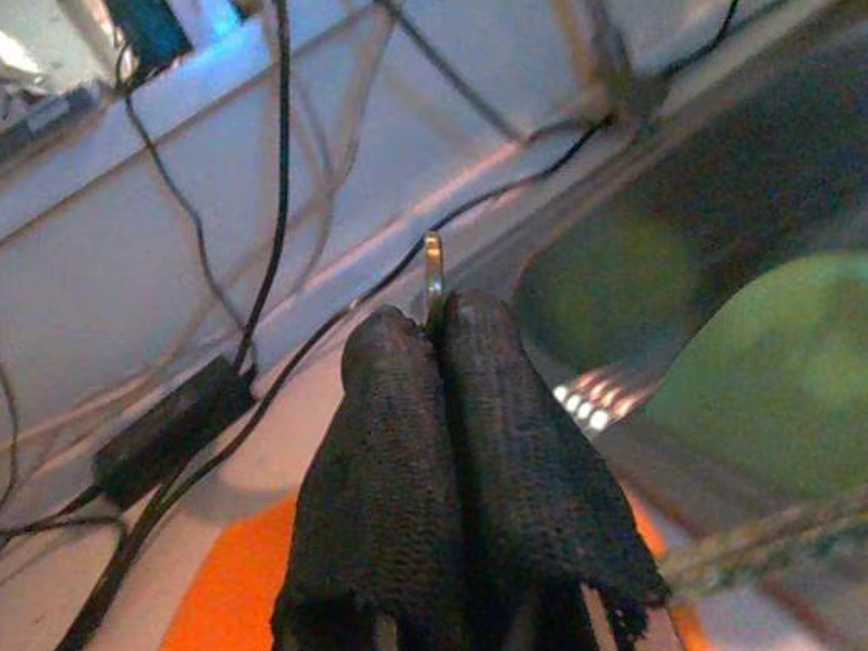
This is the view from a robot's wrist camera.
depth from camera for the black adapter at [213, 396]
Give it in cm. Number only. 47.5
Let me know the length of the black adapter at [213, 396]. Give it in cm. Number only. 12.7
